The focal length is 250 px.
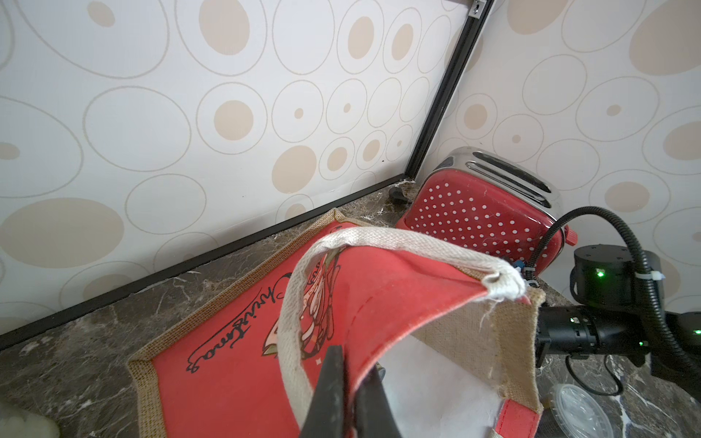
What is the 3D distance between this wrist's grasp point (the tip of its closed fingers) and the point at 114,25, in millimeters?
350

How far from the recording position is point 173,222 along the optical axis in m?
0.398

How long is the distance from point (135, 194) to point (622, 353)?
655mm

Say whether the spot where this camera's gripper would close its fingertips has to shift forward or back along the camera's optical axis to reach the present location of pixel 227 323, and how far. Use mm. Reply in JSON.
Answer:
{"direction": "forward", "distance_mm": 241}

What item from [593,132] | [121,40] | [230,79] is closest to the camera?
[121,40]

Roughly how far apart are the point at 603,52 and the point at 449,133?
1.028 feet

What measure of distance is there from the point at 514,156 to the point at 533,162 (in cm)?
4.1

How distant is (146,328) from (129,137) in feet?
0.794

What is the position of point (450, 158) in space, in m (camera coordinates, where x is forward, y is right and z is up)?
(0.504, 0.212, 0.116)

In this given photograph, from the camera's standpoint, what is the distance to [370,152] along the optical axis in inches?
25.07

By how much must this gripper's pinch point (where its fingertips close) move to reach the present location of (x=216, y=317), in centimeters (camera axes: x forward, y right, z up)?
(25.6, -18.8, -8.2)

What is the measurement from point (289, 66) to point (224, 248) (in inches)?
12.76

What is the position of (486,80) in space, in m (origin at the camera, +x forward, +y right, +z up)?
(0.593, 0.338, 0.315)

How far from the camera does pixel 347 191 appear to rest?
0.668 meters

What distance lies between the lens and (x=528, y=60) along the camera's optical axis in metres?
0.523

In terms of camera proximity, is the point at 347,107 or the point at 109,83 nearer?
the point at 109,83

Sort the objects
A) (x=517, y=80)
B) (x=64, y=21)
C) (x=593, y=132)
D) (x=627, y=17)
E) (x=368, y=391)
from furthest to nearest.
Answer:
1. (x=517, y=80)
2. (x=593, y=132)
3. (x=627, y=17)
4. (x=64, y=21)
5. (x=368, y=391)

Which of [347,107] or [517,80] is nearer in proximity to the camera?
[347,107]

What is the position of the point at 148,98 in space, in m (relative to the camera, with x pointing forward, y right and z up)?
(0.287, -0.235, 0.132)

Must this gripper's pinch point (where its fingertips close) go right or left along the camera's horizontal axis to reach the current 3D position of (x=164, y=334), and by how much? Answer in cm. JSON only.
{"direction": "left", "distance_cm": 24.5}

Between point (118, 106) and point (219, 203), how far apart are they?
0.613 feet

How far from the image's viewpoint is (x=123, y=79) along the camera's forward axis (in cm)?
26.4

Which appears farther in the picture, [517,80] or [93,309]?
[517,80]

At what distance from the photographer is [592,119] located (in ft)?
1.575

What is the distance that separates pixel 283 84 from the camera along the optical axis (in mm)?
383

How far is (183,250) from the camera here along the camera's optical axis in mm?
435

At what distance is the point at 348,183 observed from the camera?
65.0 centimetres
